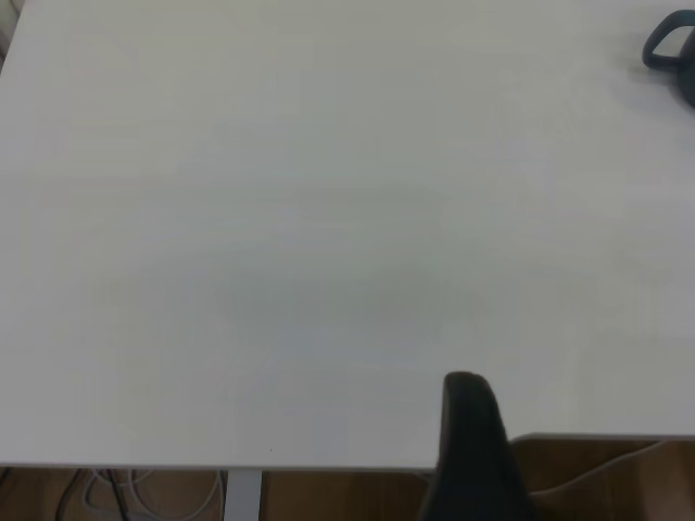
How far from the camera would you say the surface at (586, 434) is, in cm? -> 45.7 cm.
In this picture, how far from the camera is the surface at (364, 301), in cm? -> 49.8 cm.
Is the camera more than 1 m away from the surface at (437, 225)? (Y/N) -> N.
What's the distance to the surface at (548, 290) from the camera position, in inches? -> 19.7 in.
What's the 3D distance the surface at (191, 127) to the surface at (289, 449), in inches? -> 11.3 in.
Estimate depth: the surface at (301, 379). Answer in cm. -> 47.3 cm.
